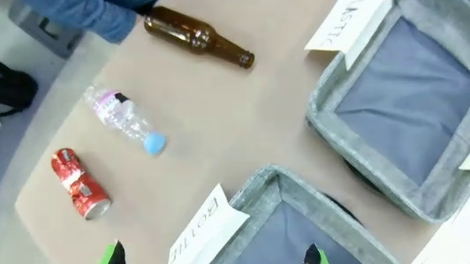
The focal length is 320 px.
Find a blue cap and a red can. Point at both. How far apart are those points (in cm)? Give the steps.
Blue cap: pixel (155, 141), depth: about 47.4 cm
Red can: pixel (90, 199), depth: about 49.9 cm
Offset in the image plane: about 14.1 cm
Depth offset = 49.9 - 47.4 = 2.5 cm
Straight-line distance = sqrt(offset in the image plane^2 + depth offset^2) = sqrt(14.1^2 + 2.5^2) = 14.3 cm
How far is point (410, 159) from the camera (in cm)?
35.9
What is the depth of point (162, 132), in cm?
51.0
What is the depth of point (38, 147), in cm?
188.6
